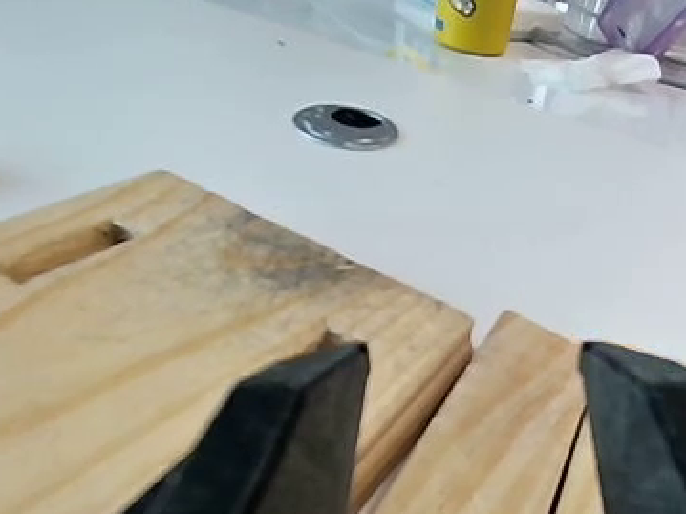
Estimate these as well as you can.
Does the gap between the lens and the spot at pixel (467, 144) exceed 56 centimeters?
No.
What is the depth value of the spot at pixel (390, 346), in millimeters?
159 millimeters.
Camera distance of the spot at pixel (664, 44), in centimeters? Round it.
56 centimeters.
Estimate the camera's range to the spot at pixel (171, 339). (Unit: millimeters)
156 millimeters.
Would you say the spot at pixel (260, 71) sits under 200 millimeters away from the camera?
No.
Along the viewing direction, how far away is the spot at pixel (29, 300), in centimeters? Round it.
17 centimeters.
